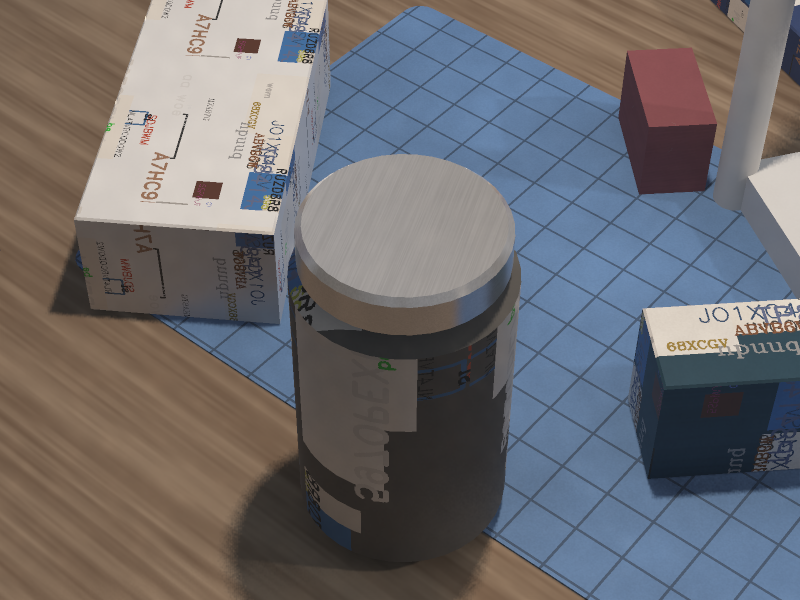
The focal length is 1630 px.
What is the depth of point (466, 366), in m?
0.46
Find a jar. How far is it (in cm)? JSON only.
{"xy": [403, 354], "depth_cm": 45.3}
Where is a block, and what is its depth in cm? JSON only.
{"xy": [666, 121], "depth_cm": 63.0}
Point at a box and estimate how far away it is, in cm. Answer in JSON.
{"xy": [207, 160], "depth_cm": 59.5}
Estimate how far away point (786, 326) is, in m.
0.54
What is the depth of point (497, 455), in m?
0.51
